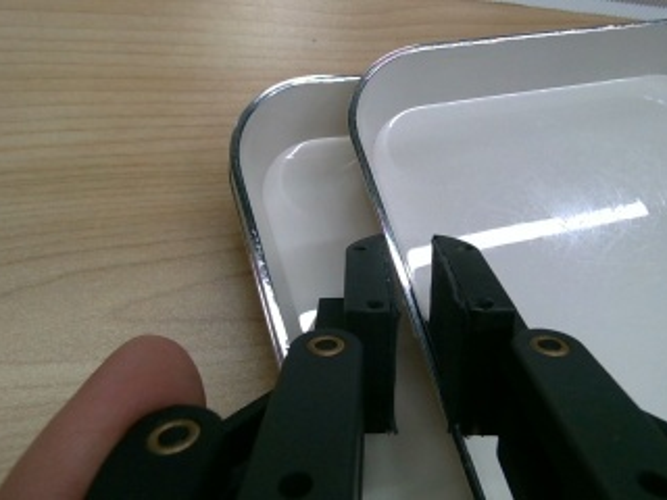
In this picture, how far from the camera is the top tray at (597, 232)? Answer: Roughly 130 millimeters
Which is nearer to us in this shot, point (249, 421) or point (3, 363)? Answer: Point (249, 421)
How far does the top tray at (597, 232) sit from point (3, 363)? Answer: Roughly 155 millimeters
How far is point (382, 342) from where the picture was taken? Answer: Roughly 75 millimeters
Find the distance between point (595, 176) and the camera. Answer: Roughly 143 millimeters
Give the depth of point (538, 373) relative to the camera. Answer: Roughly 61 millimeters
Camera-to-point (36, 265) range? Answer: Roughly 113 millimeters
